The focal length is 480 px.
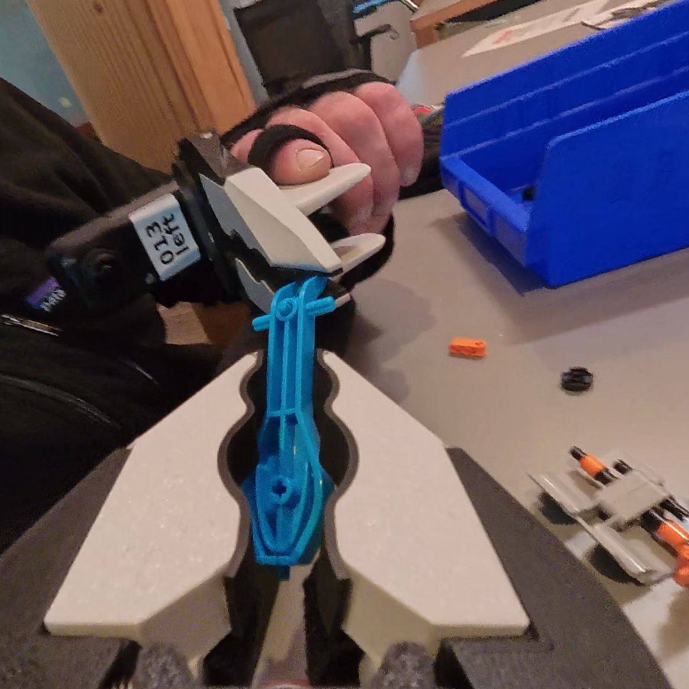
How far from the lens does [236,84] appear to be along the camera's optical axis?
0.722 metres

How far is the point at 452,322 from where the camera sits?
362 millimetres

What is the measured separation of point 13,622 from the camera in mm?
54

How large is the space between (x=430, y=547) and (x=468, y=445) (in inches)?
7.84

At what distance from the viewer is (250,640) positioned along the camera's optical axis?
195mm

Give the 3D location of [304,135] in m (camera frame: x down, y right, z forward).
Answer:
(-0.084, -0.018, 0.208)

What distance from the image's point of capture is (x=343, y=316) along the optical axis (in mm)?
396

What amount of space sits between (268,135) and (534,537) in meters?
0.186

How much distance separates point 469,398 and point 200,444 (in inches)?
8.92

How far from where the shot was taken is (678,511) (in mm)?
194

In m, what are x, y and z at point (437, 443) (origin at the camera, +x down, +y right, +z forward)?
(0.021, 0.018, 0.097)

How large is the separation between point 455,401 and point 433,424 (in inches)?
0.83

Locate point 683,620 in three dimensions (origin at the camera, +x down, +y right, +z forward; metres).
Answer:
(0.099, 0.119, 0.173)

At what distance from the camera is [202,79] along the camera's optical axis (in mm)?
633

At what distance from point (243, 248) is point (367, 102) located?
0.093m

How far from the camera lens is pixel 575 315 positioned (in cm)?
33.0

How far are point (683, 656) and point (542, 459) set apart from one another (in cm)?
9.5

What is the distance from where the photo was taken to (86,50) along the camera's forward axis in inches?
24.07
